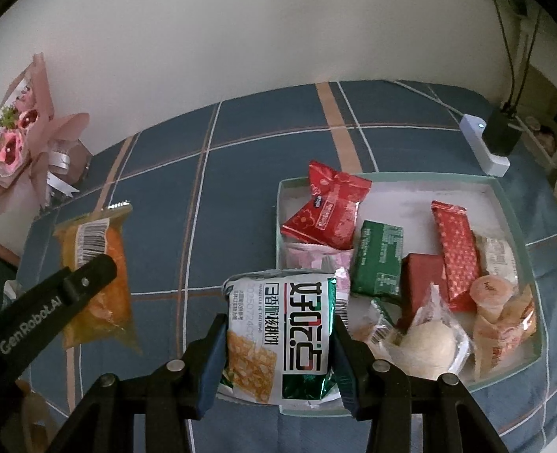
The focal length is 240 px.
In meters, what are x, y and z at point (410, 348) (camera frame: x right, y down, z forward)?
(0.096, 0.084, 0.138)

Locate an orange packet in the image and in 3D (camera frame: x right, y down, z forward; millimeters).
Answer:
(121, 299), at (-106, 46, 133)

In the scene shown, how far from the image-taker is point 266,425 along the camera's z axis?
0.551ft

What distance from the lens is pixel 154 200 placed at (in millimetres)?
338

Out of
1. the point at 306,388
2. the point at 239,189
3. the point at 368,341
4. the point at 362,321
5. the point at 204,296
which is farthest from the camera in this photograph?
the point at 239,189

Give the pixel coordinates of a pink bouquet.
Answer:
[19, 143]

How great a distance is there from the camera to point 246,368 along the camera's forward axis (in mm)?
93

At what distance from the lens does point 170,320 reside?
23.8 centimetres

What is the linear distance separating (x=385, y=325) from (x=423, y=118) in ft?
1.161

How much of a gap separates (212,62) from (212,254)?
36.5 cm

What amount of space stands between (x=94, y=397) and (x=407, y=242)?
0.275m

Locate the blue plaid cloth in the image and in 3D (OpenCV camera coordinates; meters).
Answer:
[200,198], at (-0.105, -0.040, 0.318)

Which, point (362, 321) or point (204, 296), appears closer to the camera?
point (362, 321)

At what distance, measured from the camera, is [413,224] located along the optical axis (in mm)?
242

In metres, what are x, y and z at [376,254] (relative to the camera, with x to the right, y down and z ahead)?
(0.088, 0.024, 0.206)

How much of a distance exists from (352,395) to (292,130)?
0.354m

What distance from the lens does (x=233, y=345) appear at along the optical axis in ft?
0.319

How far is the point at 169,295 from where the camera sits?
10.00 inches

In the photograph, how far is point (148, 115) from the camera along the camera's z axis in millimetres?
445

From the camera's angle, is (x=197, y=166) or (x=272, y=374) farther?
(x=197, y=166)
